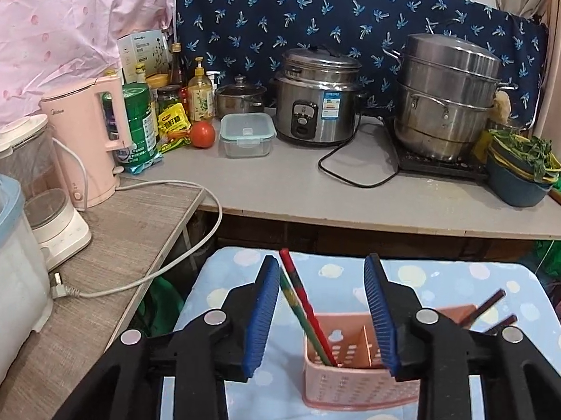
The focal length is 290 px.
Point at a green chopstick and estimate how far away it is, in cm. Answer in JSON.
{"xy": [289, 293], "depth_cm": 22.6}
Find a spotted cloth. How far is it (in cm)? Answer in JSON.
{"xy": [271, 417], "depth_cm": 27.2}
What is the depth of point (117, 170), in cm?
51.8
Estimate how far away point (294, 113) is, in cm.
78.0
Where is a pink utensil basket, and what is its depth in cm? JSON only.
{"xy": [331, 388], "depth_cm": 24.9}
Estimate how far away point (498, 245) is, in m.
0.754
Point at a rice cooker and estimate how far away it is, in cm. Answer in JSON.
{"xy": [320, 95], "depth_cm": 75.0}
